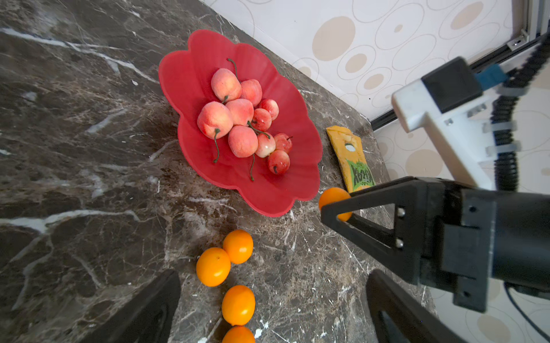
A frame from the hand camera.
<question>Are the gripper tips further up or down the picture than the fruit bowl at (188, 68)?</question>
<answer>In the picture, the gripper tips appear further down.</answer>
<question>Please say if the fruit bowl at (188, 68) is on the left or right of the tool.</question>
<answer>From what I can see, left.</answer>
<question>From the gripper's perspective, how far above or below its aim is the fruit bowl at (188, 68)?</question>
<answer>Move 8.7 cm up.</answer>
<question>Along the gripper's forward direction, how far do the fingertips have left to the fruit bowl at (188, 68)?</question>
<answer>About 19.3 cm along the axis.</answer>
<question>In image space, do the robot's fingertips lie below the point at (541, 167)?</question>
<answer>Yes.</answer>
